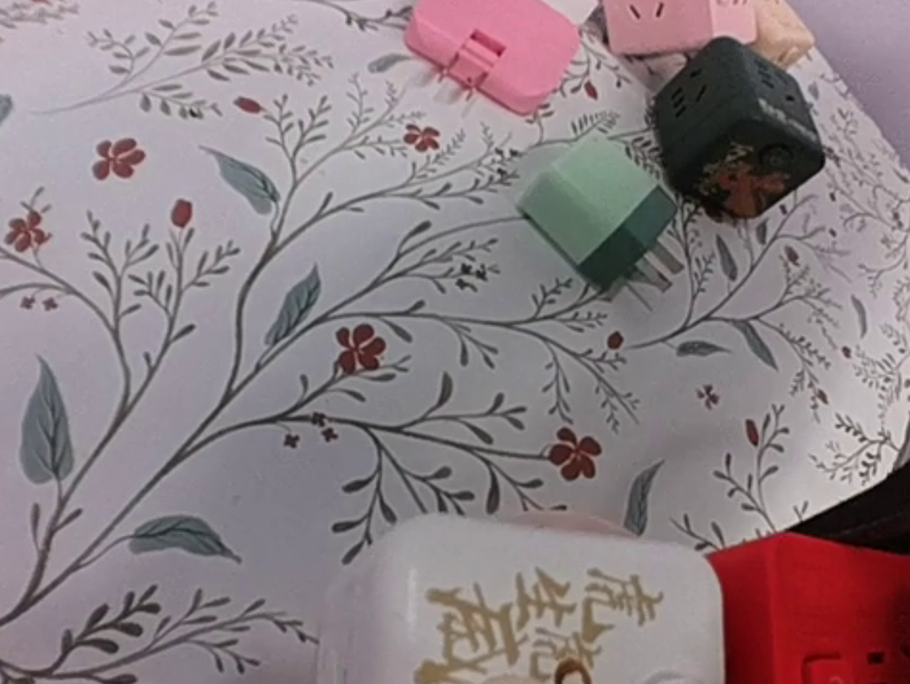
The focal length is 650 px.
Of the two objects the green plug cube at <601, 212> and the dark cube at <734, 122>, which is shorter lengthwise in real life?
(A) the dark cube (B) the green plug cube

(B)

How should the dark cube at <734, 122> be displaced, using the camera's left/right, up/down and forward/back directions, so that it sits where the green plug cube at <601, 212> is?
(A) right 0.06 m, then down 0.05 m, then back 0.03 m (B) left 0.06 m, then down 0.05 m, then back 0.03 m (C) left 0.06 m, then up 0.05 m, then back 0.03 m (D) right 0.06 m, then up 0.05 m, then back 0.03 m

(B)

